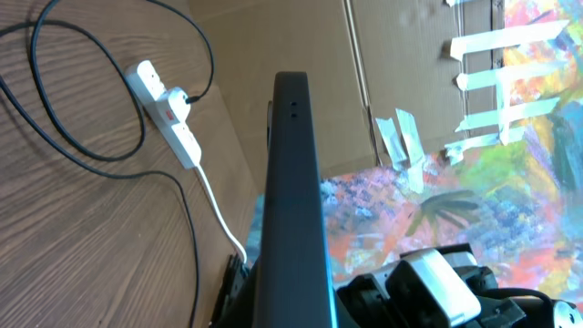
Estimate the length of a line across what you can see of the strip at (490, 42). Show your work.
Physical size ≈ 32.6 cm
Edges: (450, 50), (563, 28)
Apparent size = √((563 − 450)² + (50 − 28)²) = 115 px
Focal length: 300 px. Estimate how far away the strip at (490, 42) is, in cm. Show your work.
Depth = focal length × physical size / apparent size = 300 × 32.6 / 115 = 85.0 cm
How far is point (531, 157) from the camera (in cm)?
102.6
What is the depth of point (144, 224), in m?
0.417
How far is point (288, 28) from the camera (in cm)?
86.3
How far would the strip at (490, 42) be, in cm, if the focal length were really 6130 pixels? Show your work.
Depth = focal length × physical size / apparent size = 6130 × 32.6 / 115 = 1737.7 cm
